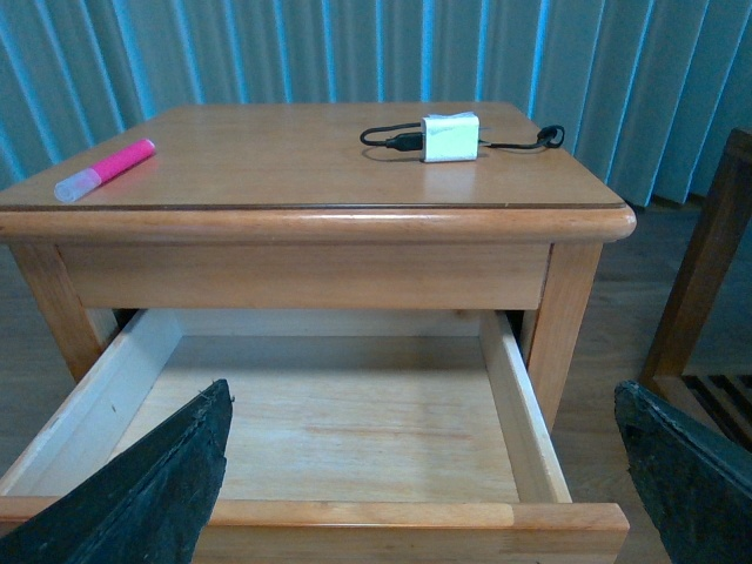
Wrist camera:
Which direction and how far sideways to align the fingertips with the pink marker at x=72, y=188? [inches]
9.2 in to the left.
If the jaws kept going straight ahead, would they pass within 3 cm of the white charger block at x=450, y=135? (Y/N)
N.
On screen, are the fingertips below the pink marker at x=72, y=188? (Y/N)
Y.
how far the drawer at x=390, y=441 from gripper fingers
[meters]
0.318 m.
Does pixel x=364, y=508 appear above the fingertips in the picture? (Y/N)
N.
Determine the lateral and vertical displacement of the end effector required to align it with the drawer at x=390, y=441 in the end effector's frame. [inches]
0.1 in to the right / 9.6 in down.
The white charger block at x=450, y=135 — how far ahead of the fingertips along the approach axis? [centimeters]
33.3 cm.
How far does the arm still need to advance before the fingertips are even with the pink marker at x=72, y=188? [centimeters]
25.5 cm.
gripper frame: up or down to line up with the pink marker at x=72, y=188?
Down.
